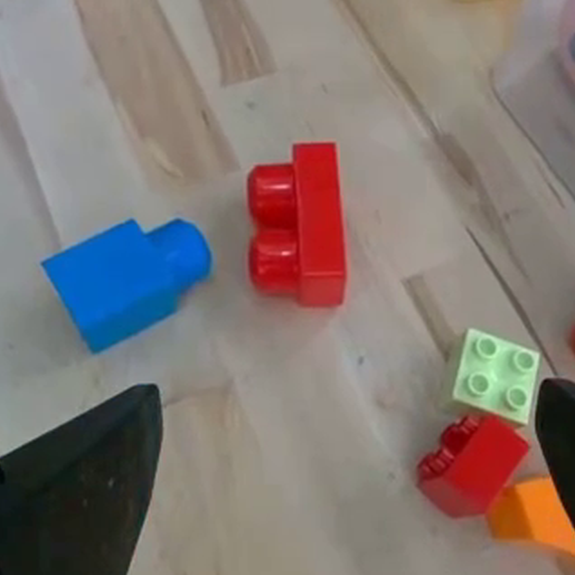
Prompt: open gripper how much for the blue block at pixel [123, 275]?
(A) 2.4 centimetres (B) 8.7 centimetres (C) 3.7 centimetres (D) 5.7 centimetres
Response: (D)

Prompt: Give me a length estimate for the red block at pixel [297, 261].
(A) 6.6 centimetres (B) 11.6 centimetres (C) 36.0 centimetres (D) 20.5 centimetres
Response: (A)

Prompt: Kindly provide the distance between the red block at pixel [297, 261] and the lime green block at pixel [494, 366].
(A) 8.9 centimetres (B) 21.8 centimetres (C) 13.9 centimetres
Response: (A)

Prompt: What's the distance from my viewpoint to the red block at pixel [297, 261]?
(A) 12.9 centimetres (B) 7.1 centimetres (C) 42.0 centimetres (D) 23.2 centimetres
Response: (D)

